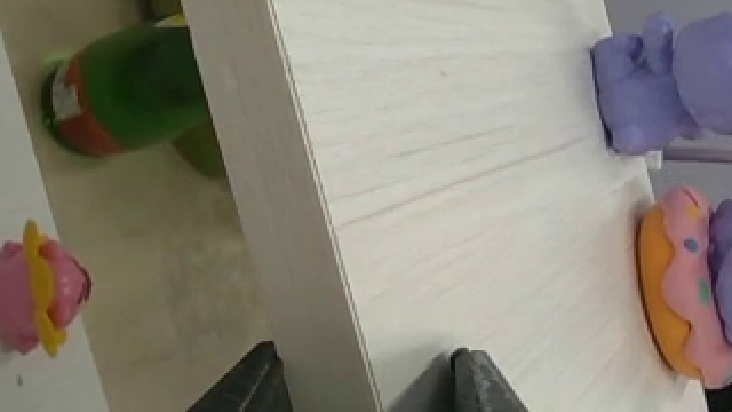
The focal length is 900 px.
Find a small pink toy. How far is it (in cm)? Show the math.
Pixel: (30, 294)
Endpoints: (0, 335), (68, 252)
Apparent size = √((68 − 0)² + (335 − 252)²) = 107 px
True size ≈ 4.6 cm
Depth = focal length × true size ÷ apparent size = 900 × 4.6 ÷ 107 = 38.7 cm
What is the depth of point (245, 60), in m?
0.13
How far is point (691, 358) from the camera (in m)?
0.27
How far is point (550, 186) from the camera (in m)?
0.22
